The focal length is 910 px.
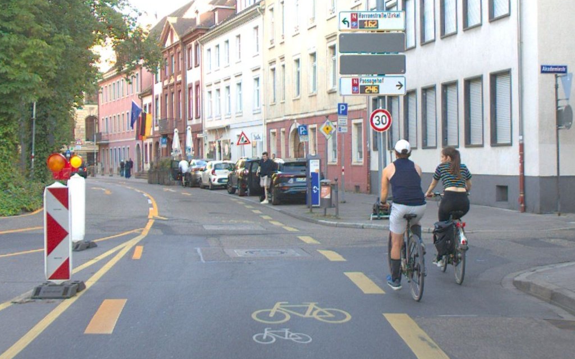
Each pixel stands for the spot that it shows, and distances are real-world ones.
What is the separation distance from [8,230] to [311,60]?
1107 inches

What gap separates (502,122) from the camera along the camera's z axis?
2616 cm

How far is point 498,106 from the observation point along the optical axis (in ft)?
86.4

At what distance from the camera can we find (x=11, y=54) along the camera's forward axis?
2468 cm

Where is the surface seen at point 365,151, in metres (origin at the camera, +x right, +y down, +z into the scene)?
(3.31, -1.12, 38.25)

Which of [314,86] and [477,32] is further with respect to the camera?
[314,86]

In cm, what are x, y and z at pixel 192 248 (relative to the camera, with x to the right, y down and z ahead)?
(-164, 114, 1569)

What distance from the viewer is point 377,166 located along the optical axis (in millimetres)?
36740

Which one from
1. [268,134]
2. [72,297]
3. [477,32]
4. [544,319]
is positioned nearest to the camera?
[544,319]

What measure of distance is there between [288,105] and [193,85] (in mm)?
24129

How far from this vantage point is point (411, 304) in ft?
32.5

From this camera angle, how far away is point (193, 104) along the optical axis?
72185 millimetres

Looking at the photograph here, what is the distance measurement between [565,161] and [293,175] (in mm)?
11016

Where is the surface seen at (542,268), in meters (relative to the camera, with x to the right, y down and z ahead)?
(3.72, 1.24, 13.20)

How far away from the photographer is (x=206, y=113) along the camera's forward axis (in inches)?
2689

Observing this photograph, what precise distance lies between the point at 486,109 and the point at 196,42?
46577mm

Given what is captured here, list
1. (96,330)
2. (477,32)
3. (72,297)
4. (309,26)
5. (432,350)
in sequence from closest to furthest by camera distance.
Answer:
(432,350) → (96,330) → (72,297) → (477,32) → (309,26)

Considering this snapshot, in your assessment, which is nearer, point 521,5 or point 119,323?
point 119,323

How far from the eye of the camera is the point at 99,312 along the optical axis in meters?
9.38

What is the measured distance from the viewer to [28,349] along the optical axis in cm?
744

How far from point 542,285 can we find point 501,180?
15766 millimetres

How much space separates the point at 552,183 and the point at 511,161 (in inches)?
69.8

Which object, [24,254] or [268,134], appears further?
[268,134]
